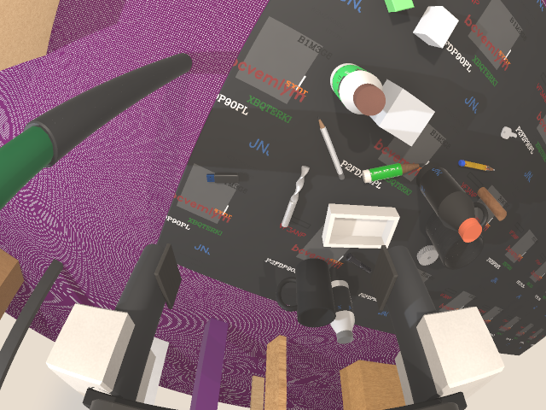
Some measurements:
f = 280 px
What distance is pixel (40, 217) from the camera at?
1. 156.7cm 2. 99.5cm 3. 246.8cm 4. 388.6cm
1.
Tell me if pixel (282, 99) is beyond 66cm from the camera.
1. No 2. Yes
1.
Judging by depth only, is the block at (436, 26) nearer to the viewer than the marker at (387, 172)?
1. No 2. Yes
2.
